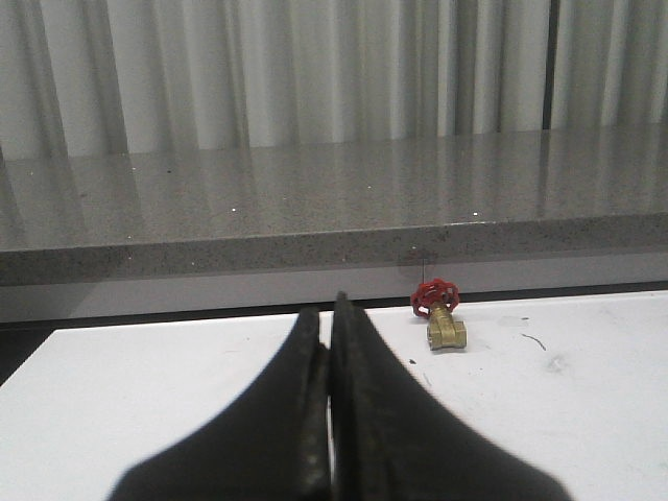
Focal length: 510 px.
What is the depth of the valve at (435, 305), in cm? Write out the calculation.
Real size ≈ 7.1 cm
Endpoints: (431, 281), (444, 347)
Size in pixels = sqrt((444 - 431)^2 + (347 - 281)^2) = 67 px
Depth = focal length * real size / size in pixels = 510 * 7.1 / 67 = 54.0 cm
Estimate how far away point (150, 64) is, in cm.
112.9
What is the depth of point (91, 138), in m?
1.176
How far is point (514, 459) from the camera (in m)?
0.066
